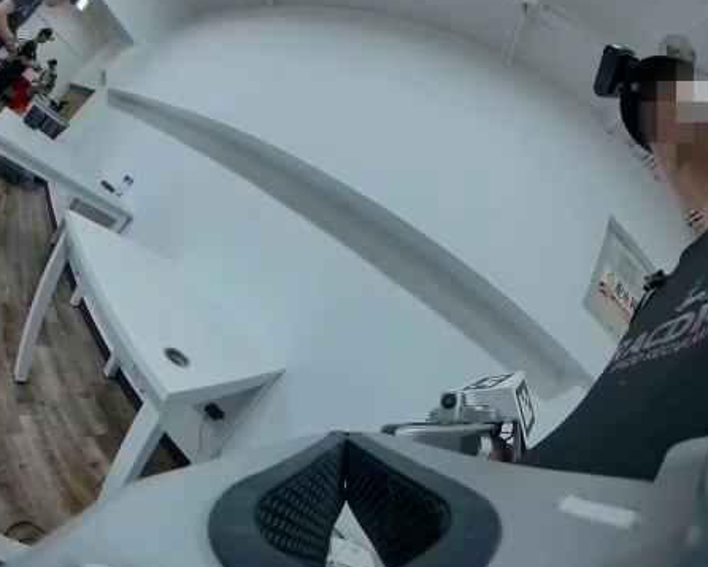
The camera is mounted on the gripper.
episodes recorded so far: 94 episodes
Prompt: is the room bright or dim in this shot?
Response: fairly bright

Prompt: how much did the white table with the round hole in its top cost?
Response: i can't tell its price from a photo.

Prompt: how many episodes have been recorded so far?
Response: 94 episodes have been recorded so far.

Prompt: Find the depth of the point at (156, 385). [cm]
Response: 31 cm

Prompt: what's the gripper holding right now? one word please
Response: nothing

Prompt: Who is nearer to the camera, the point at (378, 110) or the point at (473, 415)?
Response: The point at (473, 415)

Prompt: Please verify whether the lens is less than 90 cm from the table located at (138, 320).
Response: Yes

